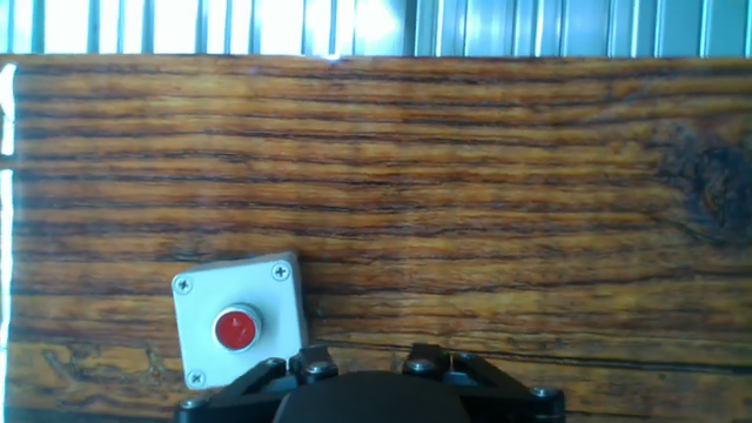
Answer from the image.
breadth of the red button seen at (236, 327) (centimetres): 2
